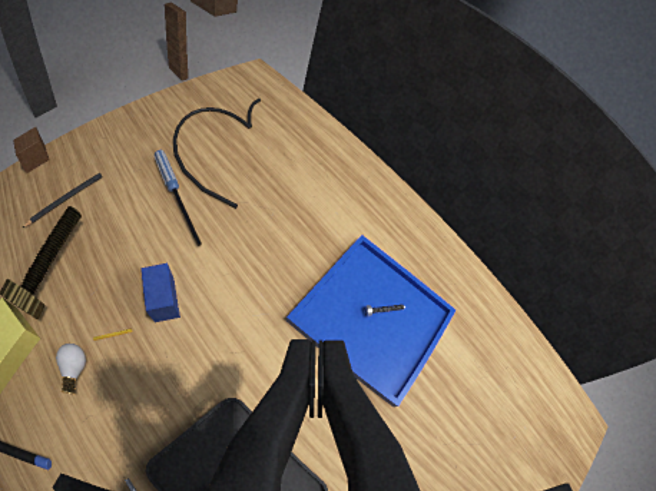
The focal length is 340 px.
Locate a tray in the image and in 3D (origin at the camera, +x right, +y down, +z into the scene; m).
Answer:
[202, 454], at (-0.101, 0.170, 0.228)

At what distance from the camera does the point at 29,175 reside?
314mm

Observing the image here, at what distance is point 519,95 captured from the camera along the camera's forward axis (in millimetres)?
367

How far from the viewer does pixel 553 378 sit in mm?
337

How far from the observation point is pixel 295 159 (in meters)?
0.412

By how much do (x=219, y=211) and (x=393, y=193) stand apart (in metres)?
0.210

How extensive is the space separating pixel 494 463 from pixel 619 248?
319mm

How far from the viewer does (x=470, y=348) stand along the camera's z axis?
0.335 meters

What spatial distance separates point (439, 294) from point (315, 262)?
14.0cm

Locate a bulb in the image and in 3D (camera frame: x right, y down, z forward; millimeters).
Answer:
[70,365], at (-214, 99, 215)

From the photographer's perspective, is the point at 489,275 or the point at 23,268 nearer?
the point at 23,268

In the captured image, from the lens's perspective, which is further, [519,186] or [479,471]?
[519,186]

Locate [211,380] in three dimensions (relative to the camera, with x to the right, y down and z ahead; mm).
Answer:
(-99, 115, 265)

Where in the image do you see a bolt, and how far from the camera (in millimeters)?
(378, 309), 322 millimeters

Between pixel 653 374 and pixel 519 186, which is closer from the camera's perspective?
pixel 519 186

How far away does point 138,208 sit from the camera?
1.082 feet

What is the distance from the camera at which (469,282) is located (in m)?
0.377

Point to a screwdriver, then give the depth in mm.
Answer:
(174,188), 341 mm

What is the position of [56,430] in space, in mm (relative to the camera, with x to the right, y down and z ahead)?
(-238, 162, 201)

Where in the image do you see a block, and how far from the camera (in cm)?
[159,292], 25.8 cm

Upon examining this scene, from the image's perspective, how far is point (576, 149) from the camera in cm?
34.1

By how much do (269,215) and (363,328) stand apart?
153 mm
